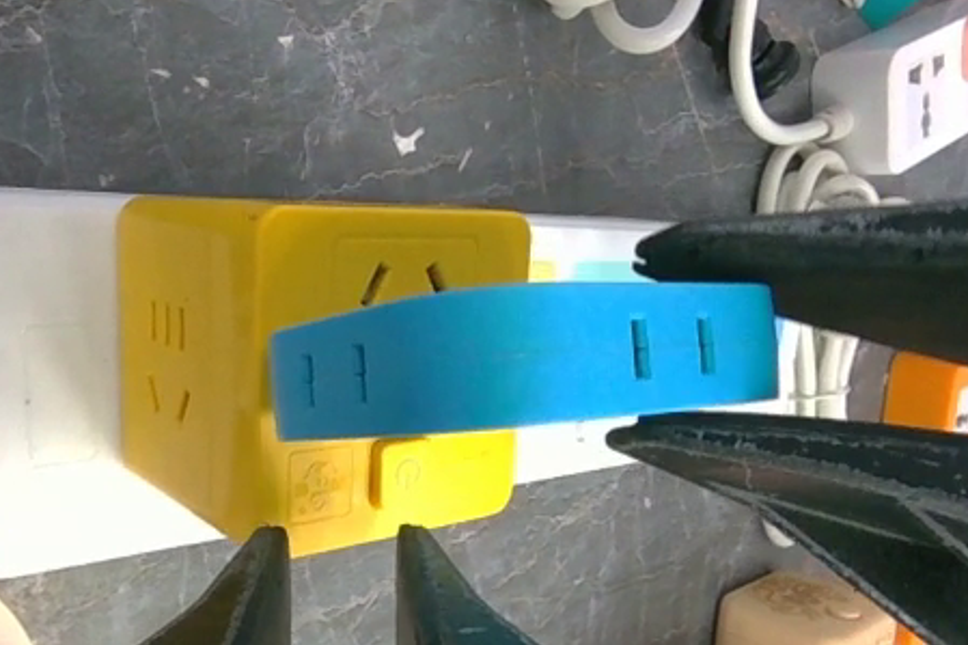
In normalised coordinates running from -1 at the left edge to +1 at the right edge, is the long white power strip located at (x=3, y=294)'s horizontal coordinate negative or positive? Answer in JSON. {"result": "negative"}
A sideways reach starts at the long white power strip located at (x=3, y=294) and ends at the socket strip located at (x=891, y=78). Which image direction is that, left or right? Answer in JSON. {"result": "right"}
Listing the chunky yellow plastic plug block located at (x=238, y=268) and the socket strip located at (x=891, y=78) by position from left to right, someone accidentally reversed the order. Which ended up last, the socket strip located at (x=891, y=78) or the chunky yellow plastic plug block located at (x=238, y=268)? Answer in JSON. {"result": "the chunky yellow plastic plug block"}
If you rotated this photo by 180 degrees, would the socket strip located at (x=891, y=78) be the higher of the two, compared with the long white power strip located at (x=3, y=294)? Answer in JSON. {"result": "no"}
